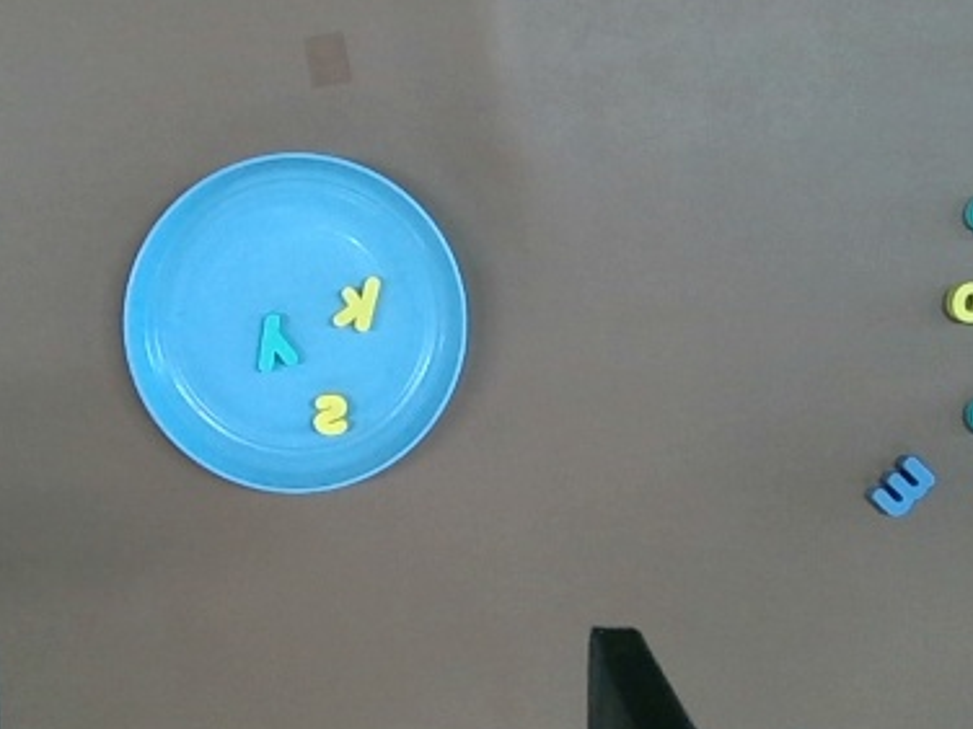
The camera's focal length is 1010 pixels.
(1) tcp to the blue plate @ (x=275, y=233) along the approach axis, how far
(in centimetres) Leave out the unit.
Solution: 43.6
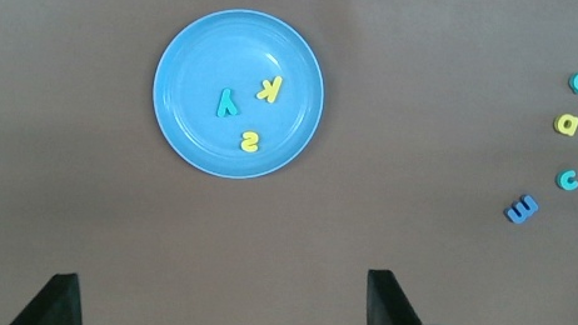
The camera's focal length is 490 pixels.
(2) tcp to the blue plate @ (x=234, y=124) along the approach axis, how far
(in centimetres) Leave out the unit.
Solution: 42.5
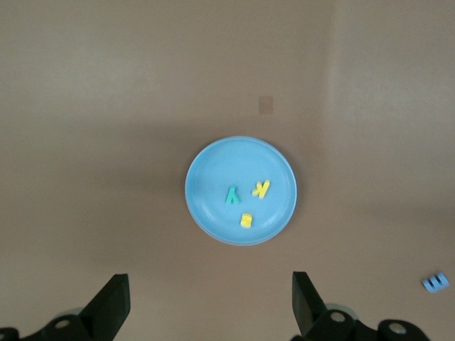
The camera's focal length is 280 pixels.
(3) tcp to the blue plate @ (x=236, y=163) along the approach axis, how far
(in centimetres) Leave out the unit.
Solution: 33.5
